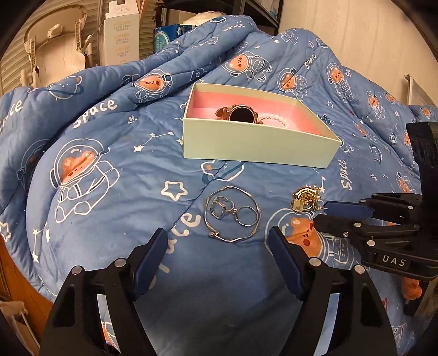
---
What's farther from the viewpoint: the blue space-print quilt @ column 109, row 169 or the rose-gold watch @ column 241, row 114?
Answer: the rose-gold watch
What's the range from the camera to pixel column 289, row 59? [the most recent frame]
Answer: 31.2 centimeters
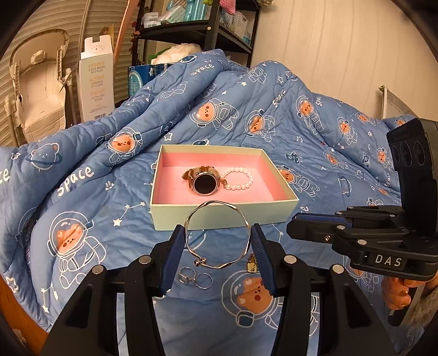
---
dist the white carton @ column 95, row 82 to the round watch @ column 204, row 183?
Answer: 47.8 centimeters
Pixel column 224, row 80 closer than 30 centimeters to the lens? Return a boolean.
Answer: false
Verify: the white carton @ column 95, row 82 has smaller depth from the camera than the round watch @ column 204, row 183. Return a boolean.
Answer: false
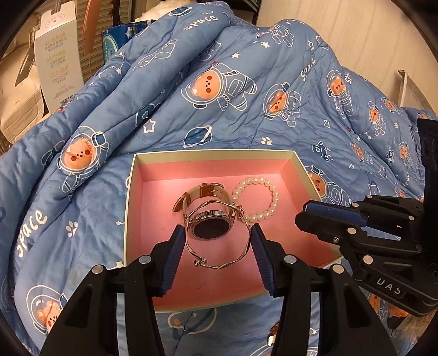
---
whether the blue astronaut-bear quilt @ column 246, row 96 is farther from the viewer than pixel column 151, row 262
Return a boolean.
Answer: true
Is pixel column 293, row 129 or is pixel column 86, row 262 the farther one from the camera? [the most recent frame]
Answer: pixel column 293, row 129
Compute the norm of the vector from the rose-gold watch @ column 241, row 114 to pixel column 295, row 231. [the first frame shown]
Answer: 16.9 centimeters
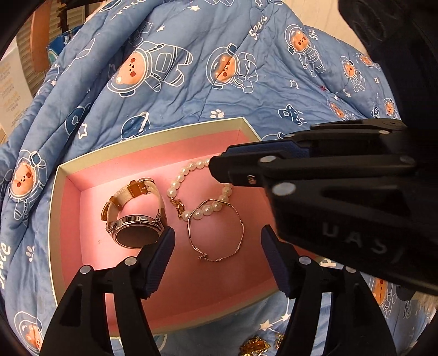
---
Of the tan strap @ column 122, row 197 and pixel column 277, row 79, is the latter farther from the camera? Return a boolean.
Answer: true
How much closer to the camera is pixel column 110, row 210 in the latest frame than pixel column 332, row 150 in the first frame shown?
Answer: 5.9 centimeters
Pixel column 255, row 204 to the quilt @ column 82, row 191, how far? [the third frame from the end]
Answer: 25.4 centimeters
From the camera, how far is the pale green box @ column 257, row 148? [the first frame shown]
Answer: 17.8 centimeters
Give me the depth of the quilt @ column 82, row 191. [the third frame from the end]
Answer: 19.2 centimeters
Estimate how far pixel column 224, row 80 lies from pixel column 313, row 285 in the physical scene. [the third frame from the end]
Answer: 49.3 centimeters
